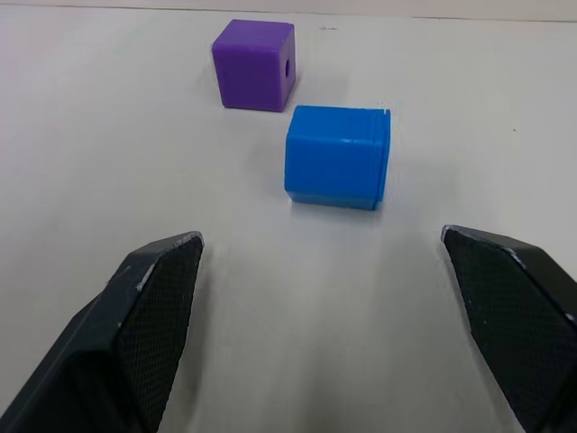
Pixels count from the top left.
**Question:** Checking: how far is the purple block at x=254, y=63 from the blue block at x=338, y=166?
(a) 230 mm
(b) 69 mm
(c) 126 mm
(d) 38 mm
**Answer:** (b)

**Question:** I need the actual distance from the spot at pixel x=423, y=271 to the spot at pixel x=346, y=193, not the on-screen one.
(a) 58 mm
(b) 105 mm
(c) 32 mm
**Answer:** (c)

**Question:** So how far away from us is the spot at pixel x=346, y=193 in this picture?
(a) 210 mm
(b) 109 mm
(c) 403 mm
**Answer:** (b)

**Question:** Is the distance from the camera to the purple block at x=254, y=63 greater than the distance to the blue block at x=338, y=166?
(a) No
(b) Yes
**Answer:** (b)

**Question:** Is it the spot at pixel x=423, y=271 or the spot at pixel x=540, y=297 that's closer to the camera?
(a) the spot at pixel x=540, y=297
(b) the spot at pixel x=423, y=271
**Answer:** (a)

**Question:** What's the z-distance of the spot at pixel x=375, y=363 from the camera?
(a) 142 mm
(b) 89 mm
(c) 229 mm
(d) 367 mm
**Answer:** (b)

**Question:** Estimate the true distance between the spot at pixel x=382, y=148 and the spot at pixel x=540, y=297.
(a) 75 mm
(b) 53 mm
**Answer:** (b)

